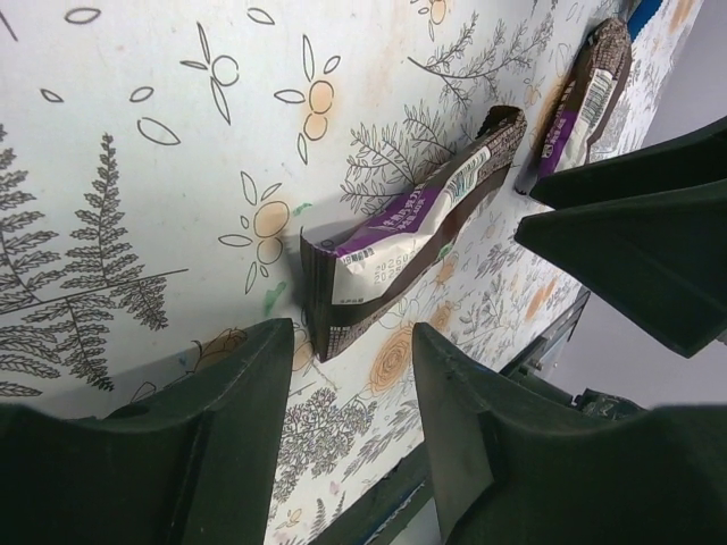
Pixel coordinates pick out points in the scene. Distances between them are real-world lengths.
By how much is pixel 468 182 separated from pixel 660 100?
0.511 m

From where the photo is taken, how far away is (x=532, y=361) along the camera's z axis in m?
0.530

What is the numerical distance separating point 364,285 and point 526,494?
0.087 m

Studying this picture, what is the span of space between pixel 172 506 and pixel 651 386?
77.4cm

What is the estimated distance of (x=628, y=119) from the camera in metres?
0.437

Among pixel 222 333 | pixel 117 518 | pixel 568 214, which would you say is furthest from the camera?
pixel 568 214

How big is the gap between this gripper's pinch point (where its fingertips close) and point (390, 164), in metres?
0.061

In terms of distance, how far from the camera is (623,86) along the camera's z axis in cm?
26.5

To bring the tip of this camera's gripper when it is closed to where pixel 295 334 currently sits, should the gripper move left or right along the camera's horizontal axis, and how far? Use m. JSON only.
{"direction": "left", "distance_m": 0.020}

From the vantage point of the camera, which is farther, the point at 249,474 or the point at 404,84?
the point at 404,84

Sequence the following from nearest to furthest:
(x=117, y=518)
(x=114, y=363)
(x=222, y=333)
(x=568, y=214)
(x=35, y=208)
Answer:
(x=117, y=518) → (x=35, y=208) → (x=114, y=363) → (x=222, y=333) → (x=568, y=214)

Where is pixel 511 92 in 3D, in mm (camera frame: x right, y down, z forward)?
(76, -88, 213)

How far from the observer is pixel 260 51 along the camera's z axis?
0.340 feet

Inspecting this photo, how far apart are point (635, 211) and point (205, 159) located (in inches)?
6.03

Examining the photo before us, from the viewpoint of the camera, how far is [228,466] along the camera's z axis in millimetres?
79

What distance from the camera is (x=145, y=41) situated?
0.277 ft

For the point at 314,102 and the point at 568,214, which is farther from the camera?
the point at 568,214

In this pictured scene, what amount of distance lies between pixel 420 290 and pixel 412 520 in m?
0.298

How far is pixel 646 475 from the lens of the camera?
36 mm

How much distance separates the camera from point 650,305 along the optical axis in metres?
0.178

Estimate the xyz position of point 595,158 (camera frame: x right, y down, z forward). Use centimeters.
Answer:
(21.4, -10.5, 39.1)

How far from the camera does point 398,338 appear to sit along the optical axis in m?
0.227

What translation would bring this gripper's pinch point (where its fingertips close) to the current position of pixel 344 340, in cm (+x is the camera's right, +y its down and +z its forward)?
(-0.2, 0.5, 1.1)

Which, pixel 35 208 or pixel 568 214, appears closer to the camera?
pixel 35 208

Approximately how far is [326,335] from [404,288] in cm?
3.6

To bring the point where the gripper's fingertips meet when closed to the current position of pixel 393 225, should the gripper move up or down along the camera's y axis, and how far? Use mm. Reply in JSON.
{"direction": "up", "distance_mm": 35}

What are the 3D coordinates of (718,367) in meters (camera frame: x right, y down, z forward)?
(0.498, 0.124, 0.602)
